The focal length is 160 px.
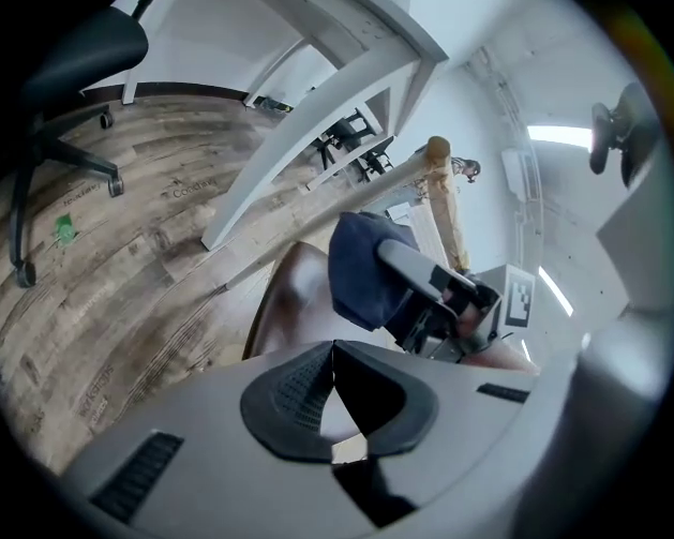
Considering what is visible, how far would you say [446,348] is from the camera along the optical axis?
0.130 meters

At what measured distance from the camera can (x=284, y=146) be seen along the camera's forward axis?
230 mm

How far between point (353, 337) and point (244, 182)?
388 mm

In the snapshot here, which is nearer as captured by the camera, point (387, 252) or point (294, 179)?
point (387, 252)

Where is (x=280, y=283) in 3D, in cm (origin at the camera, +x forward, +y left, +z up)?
(22.0, 8.0, -2.0)

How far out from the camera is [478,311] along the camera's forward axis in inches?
4.86

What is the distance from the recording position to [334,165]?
3.290ft

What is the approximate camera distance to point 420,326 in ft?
0.538

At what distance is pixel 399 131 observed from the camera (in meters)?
0.622

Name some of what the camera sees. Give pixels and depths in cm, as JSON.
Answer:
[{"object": "cloth", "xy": [361, 269], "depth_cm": 15.9}]

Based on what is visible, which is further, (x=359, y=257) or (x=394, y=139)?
(x=394, y=139)

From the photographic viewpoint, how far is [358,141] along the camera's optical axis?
3.877 feet

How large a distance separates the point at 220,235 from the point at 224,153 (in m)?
0.579

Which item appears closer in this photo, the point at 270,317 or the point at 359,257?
the point at 359,257

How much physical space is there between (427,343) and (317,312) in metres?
0.162

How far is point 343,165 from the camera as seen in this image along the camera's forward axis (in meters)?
1.002

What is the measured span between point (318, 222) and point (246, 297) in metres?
0.472

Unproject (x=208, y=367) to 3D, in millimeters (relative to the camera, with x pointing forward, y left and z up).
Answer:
(370, 389, -302)
